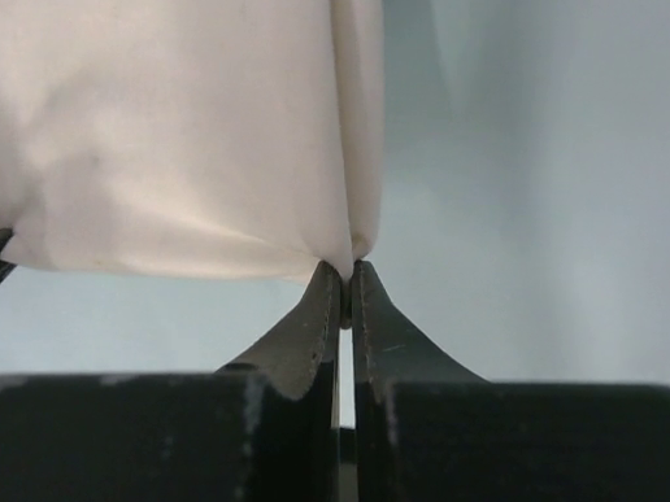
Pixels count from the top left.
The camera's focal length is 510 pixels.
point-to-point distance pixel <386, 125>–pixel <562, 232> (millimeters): 79
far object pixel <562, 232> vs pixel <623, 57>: pixel <562, 232>
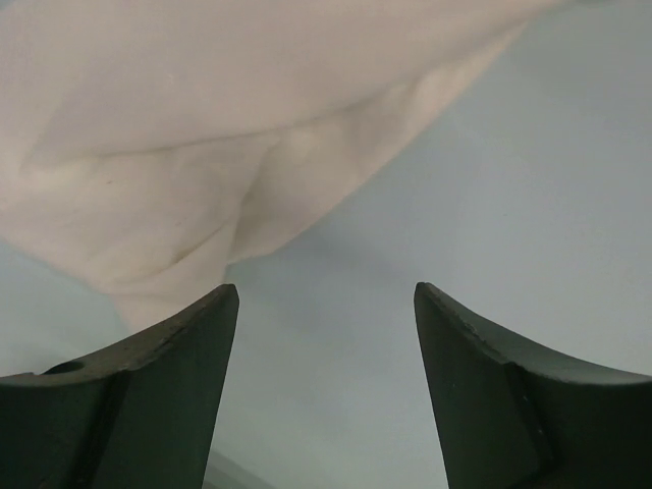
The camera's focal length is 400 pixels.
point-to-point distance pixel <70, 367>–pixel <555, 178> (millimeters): 202
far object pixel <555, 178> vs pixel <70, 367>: pixel <555, 178>
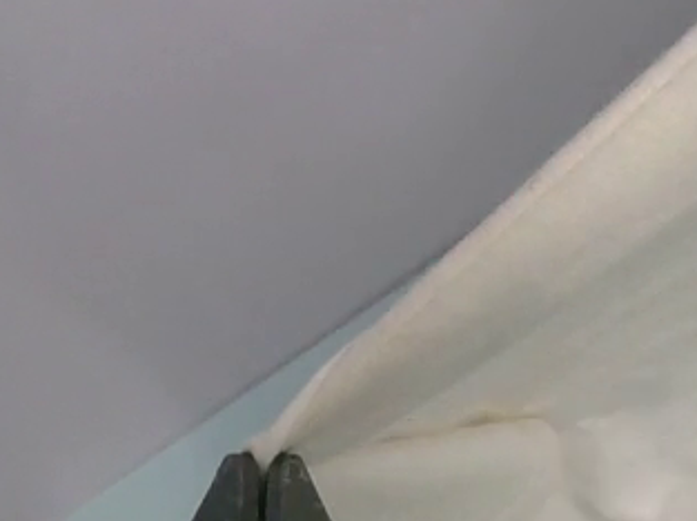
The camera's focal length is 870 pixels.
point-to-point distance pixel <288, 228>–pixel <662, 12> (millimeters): 265
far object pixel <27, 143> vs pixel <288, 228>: pixel <288, 228>
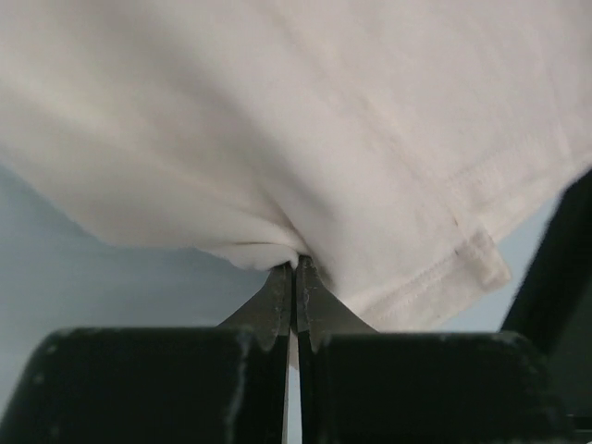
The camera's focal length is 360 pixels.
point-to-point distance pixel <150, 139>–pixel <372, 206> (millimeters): 81
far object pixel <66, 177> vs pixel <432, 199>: pixel <432, 199>
